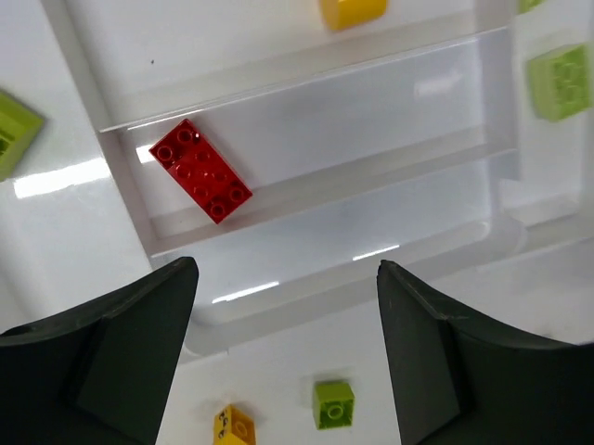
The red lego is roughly 3.1 cm across.
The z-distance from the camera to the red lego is 22.8 cm.
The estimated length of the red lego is 6.2 cm.
